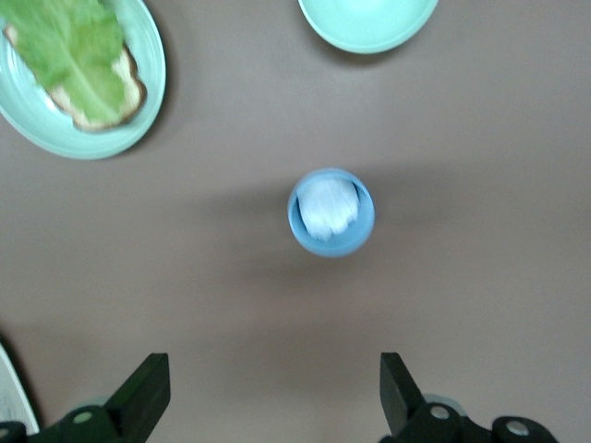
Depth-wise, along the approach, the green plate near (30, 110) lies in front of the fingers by 25.3 cm.
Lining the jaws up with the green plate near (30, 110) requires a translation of 29.4 cm left and 17.1 cm up.
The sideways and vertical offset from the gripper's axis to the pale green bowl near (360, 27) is 7.3 cm right and 24.6 cm up.
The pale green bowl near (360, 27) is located 33.8 cm from the end effector's fingertips.
